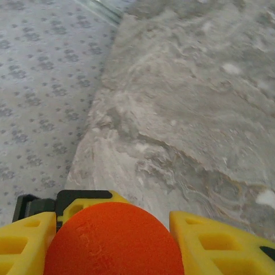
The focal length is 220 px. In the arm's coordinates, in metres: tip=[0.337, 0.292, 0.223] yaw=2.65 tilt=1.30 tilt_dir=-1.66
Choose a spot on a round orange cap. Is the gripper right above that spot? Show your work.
Round orange cap: pixel (112, 240)
Spot straight below the gripper: (112, 222)
Error right in the picture ≈ 0.011 m
Error up in the picture ≈ -0.011 m
Picture right, in the arm's axes = (cos(yaw), sin(yaw)) = (cos(2.65), sin(2.65)) = (-0.882, 0.472)
Picture up, in the arm's axes = (-sin(yaw), cos(yaw)) = (-0.472, -0.882)
Move = error right × picture right + error up × picture up = 0.011 × (-0.882, 0.472) + (-0.011) × (-0.472, -0.882) = (-0.005, 0.015) m
New position = tip + move = (0.337, 0.292) + (-0.005, 0.015) = (0.332, 0.307) m
Distance to move = √((-0.005)² + 0.015²) = 0.016 m
Lined up (within 0.02 m)? 0.016 < 0.02, so yes
